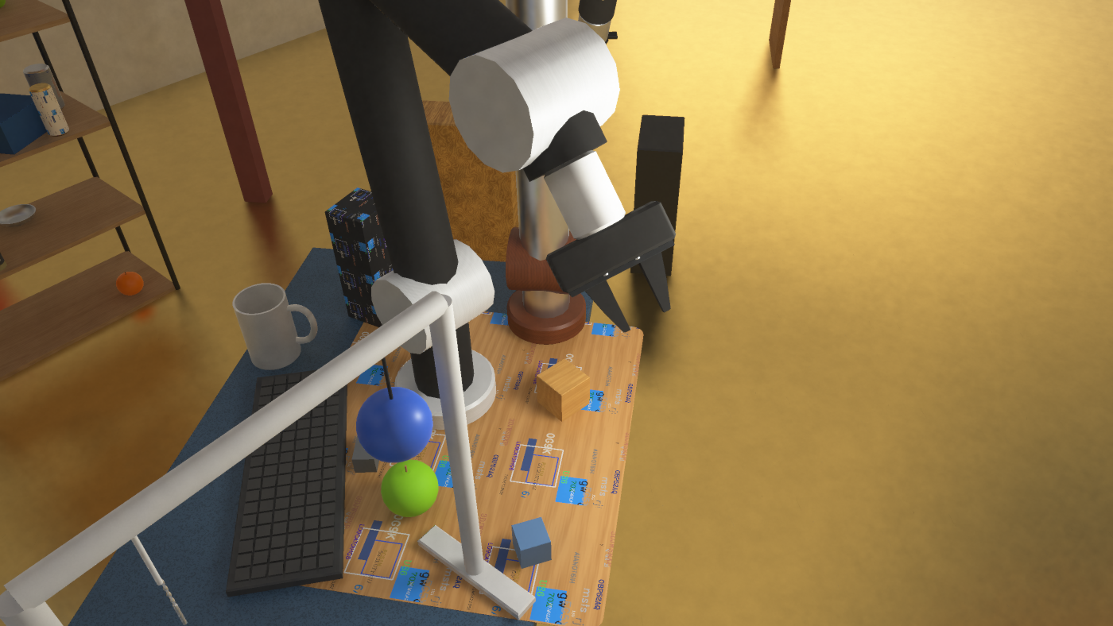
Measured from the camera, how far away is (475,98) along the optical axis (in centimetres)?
73.7

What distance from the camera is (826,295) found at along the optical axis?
2609 millimetres

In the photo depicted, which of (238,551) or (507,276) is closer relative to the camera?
(238,551)

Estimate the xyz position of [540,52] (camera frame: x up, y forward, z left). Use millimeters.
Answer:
(230, 719, 14)

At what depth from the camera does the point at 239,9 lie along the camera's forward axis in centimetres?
404.1

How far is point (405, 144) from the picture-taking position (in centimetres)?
92.0

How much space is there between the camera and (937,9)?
4573 mm

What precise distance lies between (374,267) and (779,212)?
2080 mm

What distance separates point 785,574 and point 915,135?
2304 millimetres

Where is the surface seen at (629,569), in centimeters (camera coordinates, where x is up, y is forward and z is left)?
(-58.1, 185.1, -16.5)

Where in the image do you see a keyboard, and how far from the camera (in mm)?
(292,498), 1028 mm

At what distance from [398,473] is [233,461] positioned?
0.440 m

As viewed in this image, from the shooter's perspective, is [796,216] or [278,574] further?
[796,216]

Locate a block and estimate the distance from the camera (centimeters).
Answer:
(531, 542), 94.9 centimeters

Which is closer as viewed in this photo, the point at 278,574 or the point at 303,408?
the point at 303,408

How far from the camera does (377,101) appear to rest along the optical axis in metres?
0.886

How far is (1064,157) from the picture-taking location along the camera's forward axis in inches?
128.69

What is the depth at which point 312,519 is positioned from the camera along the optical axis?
1004mm

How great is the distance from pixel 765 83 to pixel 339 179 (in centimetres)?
202.2
